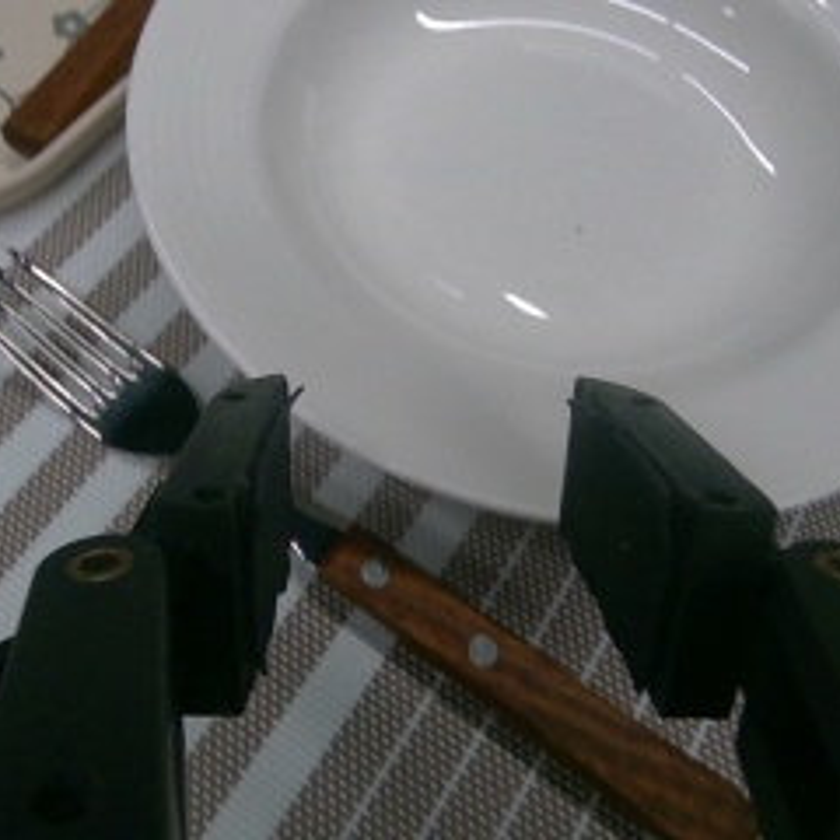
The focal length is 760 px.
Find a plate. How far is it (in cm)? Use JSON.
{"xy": [687, 201], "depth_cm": 20.1}
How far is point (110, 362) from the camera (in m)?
0.19
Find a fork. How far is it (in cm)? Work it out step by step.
Pixel: (127, 397)
Opposite edges: (47, 396), (106, 322)
Size in pixels = √((106 - 47)² + (396 - 322)²) = 95 px
Actual size ≈ 2.3 cm
Depth = focal length × actual size / size in pixels = 760 × 2.3 / 95 = 18.4 cm
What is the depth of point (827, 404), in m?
0.16
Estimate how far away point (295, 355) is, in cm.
15.4
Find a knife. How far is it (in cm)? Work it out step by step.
Pixel: (673, 796)
Opposite edges: (499, 708), (537, 653)
Size in pixels = √((537 - 499)² + (708 - 653)²) = 67 px
Actual size ≈ 1.3 cm
Depth = focal length × actual size / size in pixels = 760 × 1.3 / 67 = 14.7 cm
